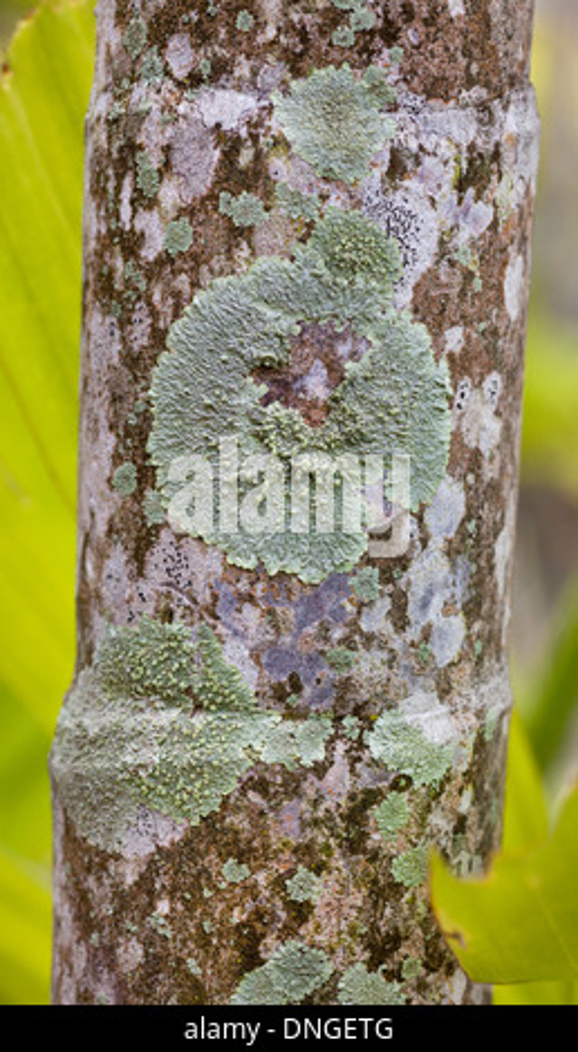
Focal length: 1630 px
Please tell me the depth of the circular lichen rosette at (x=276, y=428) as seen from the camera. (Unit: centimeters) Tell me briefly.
Measured from the camera, the circular lichen rosette at (x=276, y=428) is 37.4 centimeters away.
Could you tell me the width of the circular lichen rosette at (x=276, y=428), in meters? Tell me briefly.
The width across the circular lichen rosette at (x=276, y=428) works out to 0.069 meters.
